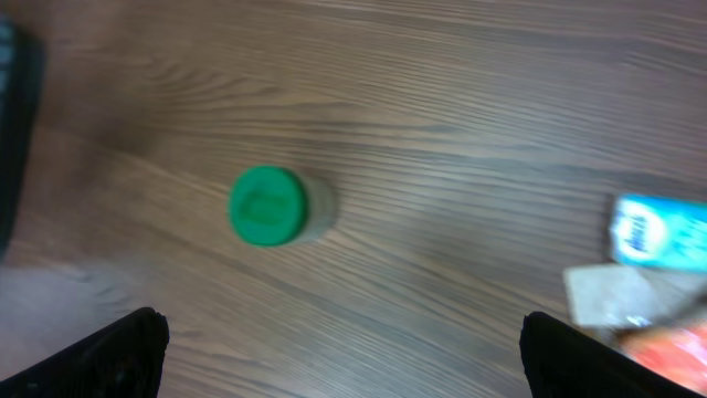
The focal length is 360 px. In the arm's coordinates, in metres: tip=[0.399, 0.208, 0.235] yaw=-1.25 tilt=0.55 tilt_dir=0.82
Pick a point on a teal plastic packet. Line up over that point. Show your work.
Teal plastic packet: pixel (658, 224)
Going straight down, the gripper lands at: (426, 248)
Gap right in the picture: about 0.164 m
Gap up in the picture: about 0.025 m
Picture right, in the arm's axes = (cos(yaw), sin(yaw)) = (cos(-1.25), sin(-1.25)) = (0.315, -0.949)
Picture up, in the arm's axes = (-sin(yaw), cos(yaw)) = (0.949, 0.315)
Move = gap right * picture right + gap up * picture up = 0.164 * (0.315, -0.949) + 0.025 * (0.949, 0.315) = (0.075, -0.148) m
New position = tip + move = (0.399, 0.208) + (0.075, -0.148) = (0.474, 0.060) m
Distance to move = sqrt(0.075^2 + (-0.148)^2) = 0.166 m
Lined up before moving (within 0.02 m)? 0.166 >= 0.02, so no
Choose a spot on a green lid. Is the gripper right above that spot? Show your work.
Green lid: pixel (268, 210)
Going straight down, the gripper lands at: (426, 248)
Gap right in the picture: about -0.115 m
Gap up in the picture: about 0.033 m
Picture right, in the arm's axes = (cos(yaw), sin(yaw)) = (cos(-1.25), sin(-1.25)) = (0.315, -0.949)
Picture up, in the arm's axes = (-sin(yaw), cos(yaw)) = (0.949, 0.315)
Move = gap right * picture right + gap up * picture up = -0.115 * (0.315, -0.949) + 0.033 * (0.949, 0.315) = (-0.005, 0.120) m
New position = tip + move = (0.399, 0.208) + (-0.005, 0.120) = (0.394, 0.328) m
Distance to move = sqrt((-0.005)^2 + 0.120^2) = 0.120 m
Lined up (within 0.02 m)? 0.120 >= 0.02, so no
